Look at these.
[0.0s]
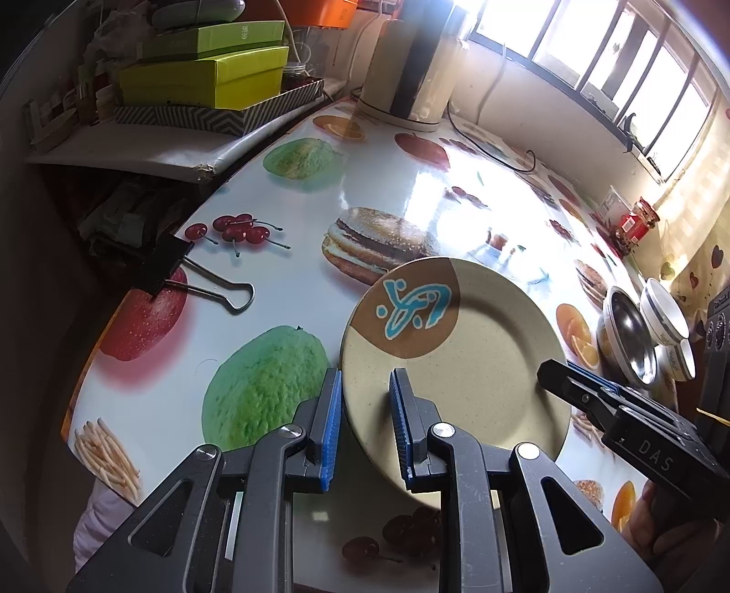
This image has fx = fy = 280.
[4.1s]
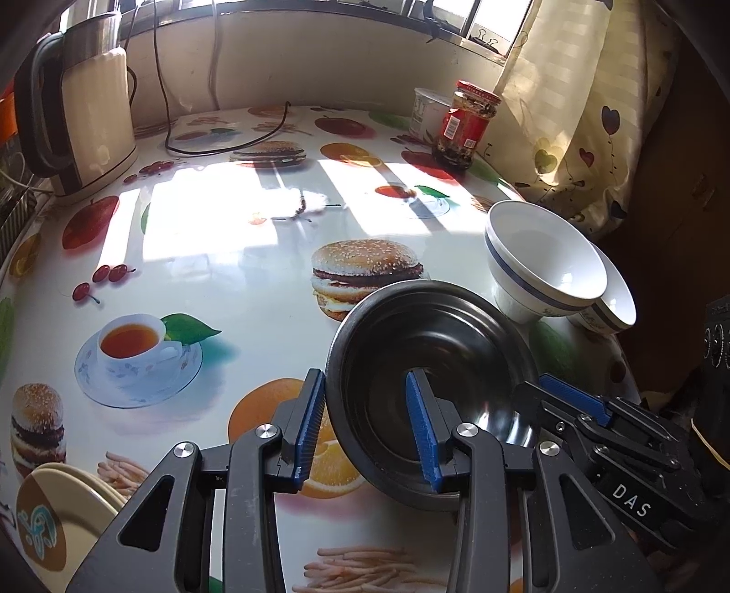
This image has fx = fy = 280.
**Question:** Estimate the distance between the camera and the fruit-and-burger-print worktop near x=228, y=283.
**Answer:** 18.1 centimetres.

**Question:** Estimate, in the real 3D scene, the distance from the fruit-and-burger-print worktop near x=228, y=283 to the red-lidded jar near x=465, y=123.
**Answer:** 35.0 centimetres.

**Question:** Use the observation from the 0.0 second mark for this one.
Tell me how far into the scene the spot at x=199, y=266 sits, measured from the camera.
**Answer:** 16.8 centimetres.

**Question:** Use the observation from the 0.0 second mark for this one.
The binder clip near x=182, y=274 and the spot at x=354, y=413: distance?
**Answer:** 14.7 centimetres.

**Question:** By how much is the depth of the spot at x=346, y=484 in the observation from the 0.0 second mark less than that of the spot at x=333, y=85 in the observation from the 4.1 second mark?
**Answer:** 28.2 centimetres.

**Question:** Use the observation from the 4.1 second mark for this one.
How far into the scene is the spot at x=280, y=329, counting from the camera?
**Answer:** 17.1 centimetres.

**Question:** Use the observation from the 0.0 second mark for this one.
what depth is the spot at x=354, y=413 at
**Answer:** 11.2 centimetres.

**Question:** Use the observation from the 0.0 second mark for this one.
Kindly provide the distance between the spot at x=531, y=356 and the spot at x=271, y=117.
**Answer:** 39.5 centimetres.

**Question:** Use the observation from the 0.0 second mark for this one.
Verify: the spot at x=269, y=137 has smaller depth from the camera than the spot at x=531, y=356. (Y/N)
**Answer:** N.

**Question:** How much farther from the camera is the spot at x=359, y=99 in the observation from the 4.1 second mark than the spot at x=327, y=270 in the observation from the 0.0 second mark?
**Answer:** 25.0 centimetres.

